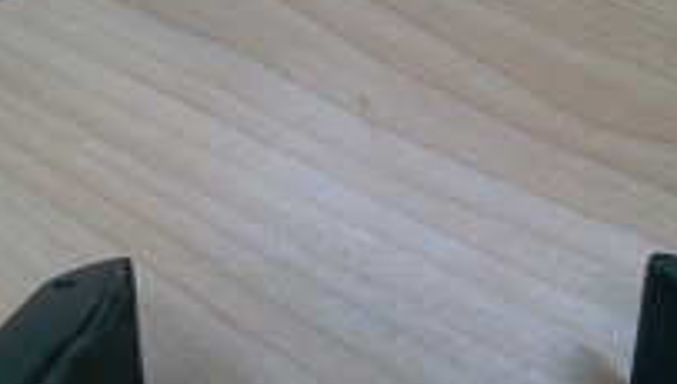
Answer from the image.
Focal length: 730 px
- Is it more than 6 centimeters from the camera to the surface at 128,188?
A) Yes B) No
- A
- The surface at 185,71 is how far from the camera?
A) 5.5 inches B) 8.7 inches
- A
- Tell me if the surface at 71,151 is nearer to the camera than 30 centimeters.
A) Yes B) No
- A
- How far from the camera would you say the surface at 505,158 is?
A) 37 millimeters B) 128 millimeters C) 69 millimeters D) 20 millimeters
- B
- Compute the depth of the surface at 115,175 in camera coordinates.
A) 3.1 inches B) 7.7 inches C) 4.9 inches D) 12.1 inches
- C
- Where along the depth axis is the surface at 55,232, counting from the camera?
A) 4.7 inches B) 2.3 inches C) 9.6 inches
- A
